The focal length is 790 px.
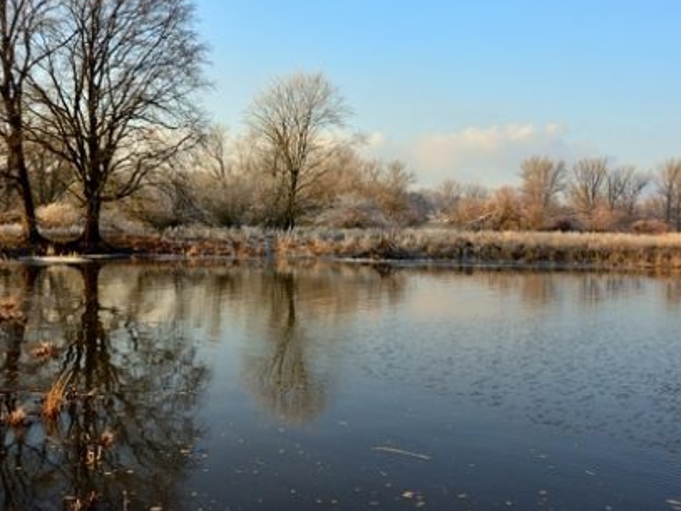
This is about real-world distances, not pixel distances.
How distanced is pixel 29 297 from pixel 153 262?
39.8 feet

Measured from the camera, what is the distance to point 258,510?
595cm

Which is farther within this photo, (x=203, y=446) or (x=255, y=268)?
(x=255, y=268)

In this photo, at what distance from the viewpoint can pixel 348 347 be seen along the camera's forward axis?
12772 mm

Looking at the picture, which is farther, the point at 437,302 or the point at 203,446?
the point at 437,302

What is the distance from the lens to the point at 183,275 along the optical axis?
24.5 m

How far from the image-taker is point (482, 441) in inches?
315

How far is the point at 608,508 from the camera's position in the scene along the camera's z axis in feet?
21.1

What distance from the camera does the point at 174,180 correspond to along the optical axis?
99.8 feet

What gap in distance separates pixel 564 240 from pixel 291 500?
32.1m

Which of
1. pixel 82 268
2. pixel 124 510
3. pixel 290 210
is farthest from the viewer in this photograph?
pixel 290 210

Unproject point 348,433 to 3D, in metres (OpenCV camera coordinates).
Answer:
(0.08, 1.80, 8.12)

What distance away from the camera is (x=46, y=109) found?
28627 mm

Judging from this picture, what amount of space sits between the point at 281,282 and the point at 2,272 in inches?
326

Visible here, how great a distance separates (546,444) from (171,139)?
24355 millimetres

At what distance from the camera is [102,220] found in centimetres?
3560

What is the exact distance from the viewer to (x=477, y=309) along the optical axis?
59.2ft

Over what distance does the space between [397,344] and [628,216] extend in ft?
213

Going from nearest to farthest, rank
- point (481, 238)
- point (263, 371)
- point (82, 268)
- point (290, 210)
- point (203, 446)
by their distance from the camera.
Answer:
1. point (203, 446)
2. point (263, 371)
3. point (82, 268)
4. point (481, 238)
5. point (290, 210)

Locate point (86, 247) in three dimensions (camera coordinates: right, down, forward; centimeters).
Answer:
(-995, -32, 3021)

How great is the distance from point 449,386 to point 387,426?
7.01ft

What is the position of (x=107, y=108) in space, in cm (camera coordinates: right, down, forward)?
(-893, -565, 2950)
